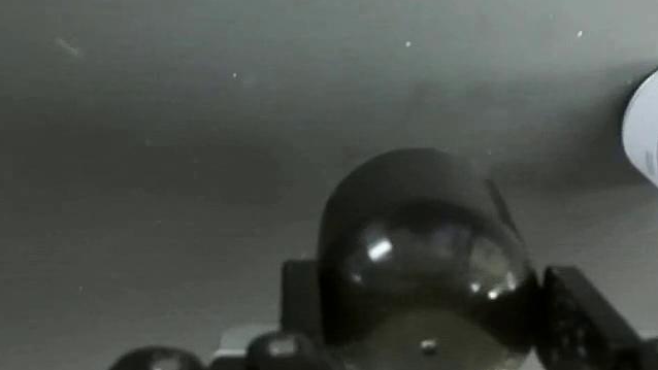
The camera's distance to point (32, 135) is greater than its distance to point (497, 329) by 14.2 cm.
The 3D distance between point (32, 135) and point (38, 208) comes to 3.3 cm.
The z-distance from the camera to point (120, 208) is 31.7 cm.
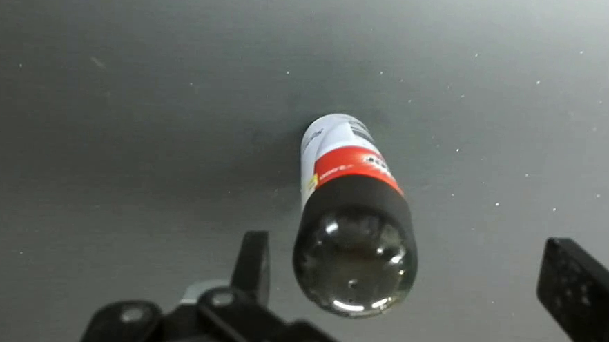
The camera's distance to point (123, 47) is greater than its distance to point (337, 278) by 15.1 cm.
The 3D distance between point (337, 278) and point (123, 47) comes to 24.0 cm.
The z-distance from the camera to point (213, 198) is 38.6 cm.
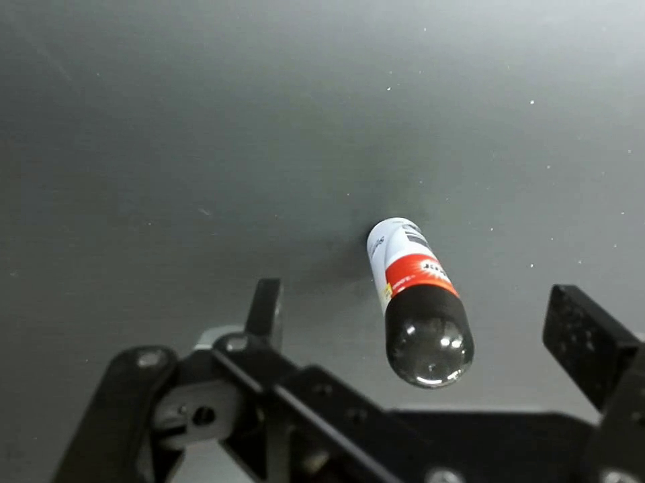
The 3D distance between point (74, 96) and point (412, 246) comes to 30.1 cm.
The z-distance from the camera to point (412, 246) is 37.6 cm.
